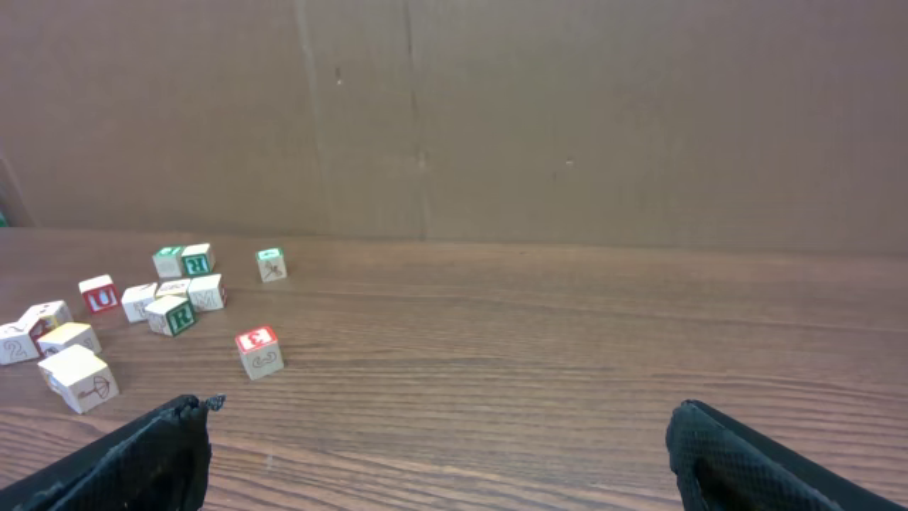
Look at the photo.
Would the gripper still be short of the pale wooden cube at <257, 342> after advancing 20 centimetres in the direction it points?
Yes.
Figure out whether the pale wooden cube at <257, 342> lies left or right of the hand.
Left.
